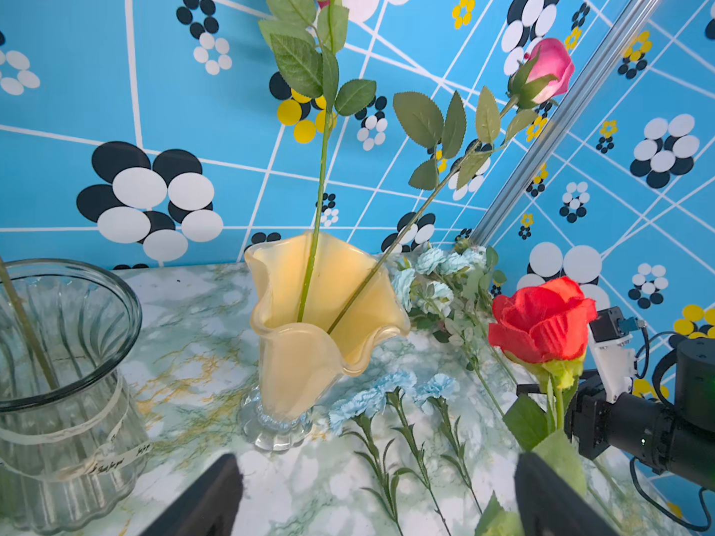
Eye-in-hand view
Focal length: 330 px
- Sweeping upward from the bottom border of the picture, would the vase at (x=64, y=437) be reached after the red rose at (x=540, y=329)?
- no
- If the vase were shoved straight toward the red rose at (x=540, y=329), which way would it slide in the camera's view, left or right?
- right
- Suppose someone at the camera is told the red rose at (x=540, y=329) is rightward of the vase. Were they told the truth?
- yes
